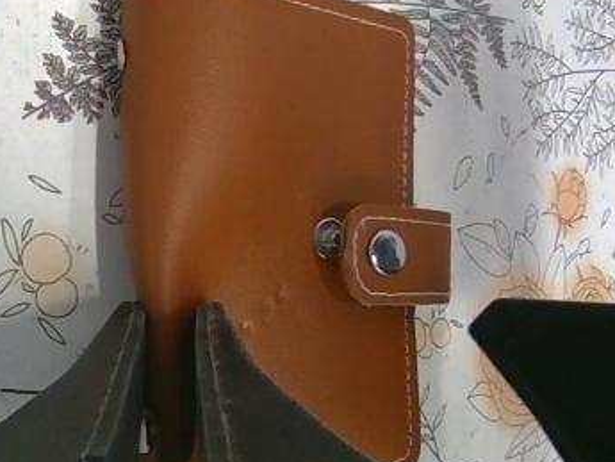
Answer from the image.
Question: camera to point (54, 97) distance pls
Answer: Approximately 14.2 cm

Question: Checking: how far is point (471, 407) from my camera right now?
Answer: Approximately 22.3 cm

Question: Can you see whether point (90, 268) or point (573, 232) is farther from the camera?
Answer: Point (573, 232)

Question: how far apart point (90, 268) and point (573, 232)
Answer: Approximately 17.4 cm

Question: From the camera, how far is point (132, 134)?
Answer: Approximately 14.1 cm

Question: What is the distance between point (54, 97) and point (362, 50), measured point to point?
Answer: Approximately 6.9 cm

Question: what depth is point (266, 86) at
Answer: Approximately 15.4 cm

